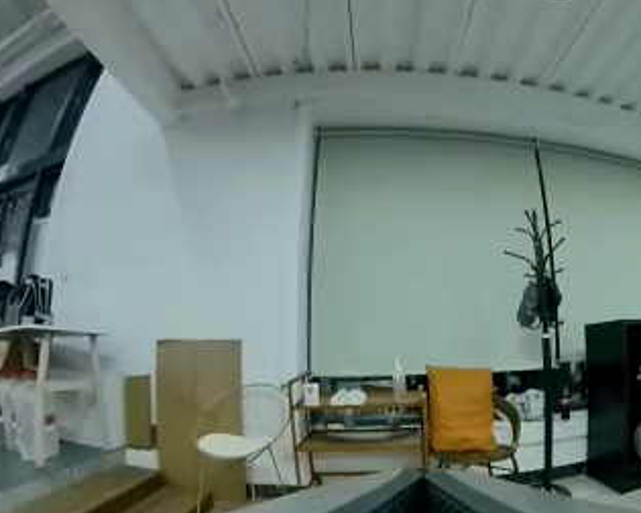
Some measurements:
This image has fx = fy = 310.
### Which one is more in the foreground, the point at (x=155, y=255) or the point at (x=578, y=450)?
the point at (x=578, y=450)

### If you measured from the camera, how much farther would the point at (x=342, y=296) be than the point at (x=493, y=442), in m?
0.81 metres

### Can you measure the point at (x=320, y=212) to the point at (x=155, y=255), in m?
1.16 metres

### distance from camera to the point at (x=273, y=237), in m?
2.01 metres

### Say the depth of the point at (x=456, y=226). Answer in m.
1.97 metres

